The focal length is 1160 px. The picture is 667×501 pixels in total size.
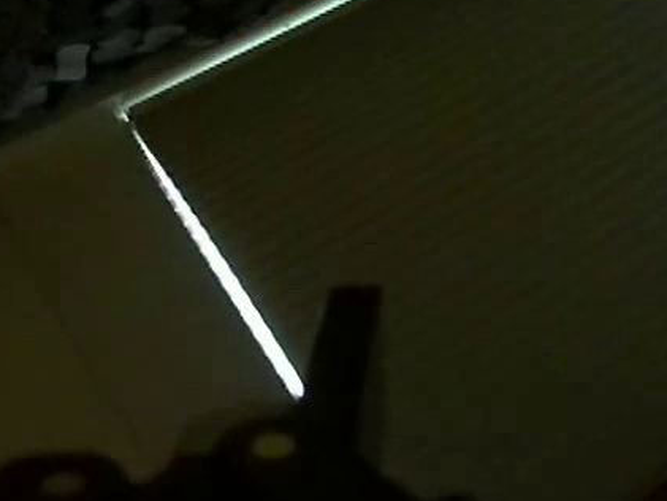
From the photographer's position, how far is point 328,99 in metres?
1.185

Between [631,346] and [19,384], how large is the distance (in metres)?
0.589

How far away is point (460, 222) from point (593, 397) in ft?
0.728

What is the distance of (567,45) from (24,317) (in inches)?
24.20

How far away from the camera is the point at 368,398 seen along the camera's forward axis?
138mm

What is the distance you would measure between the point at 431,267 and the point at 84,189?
340 millimetres

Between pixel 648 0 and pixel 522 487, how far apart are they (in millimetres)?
548

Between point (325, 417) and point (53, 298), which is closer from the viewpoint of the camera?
point (325, 417)

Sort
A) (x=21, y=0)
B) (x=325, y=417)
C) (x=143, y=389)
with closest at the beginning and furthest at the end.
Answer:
(x=325, y=417), (x=21, y=0), (x=143, y=389)

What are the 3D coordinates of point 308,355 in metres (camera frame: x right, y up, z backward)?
(-0.022, -0.100, -1.130)

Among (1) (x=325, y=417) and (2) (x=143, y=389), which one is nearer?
(1) (x=325, y=417)

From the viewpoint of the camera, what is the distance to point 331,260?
1.155 metres

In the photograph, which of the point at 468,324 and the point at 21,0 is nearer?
the point at 21,0

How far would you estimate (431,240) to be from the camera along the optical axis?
1171mm

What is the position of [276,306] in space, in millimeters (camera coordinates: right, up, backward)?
(-53, -54, -1140)

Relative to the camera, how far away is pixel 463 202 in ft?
3.877

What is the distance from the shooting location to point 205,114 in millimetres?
1166

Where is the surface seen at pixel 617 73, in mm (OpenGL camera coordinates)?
(308, 192, -1229)

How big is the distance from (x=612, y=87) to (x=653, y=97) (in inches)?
1.86

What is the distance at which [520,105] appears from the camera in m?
1.211

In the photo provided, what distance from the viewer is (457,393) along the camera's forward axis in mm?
1145

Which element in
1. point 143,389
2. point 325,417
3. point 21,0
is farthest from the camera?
point 143,389

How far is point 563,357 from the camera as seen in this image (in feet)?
3.814
